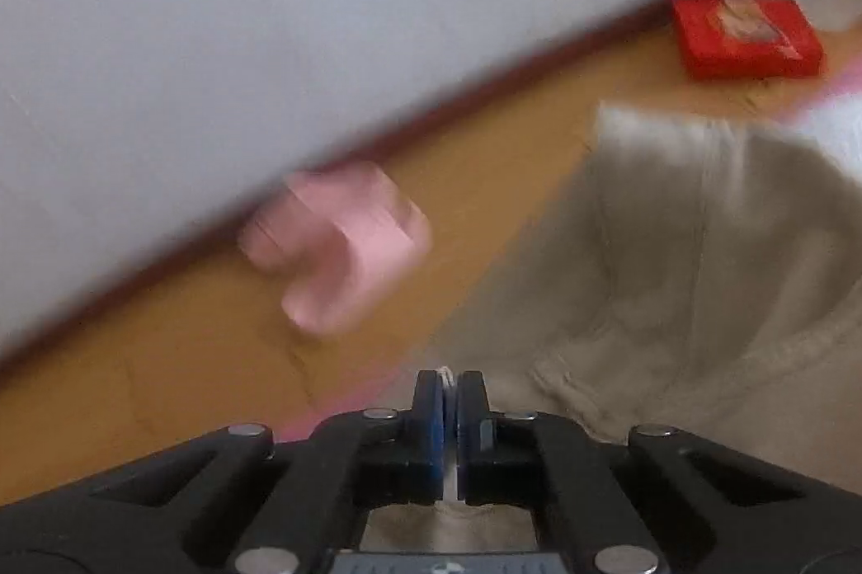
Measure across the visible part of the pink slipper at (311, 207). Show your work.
Physical span ≈ 24.6 cm
Edge pixels: (241, 248), (379, 169)
Span in the image = √((379 - 241)² + (248 - 169)²) = 159 px
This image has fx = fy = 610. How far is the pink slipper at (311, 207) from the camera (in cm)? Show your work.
Distance = focal length · physical span / span in the image = 610 · 24.6 / 159 = 94.4 cm
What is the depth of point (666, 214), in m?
0.205
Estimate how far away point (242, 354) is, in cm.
81.2
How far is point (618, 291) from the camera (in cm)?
22.1
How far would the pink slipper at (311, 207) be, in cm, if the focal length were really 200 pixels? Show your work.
Distance = focal length · physical span / span in the image = 200 · 24.6 / 159 = 30.9 cm
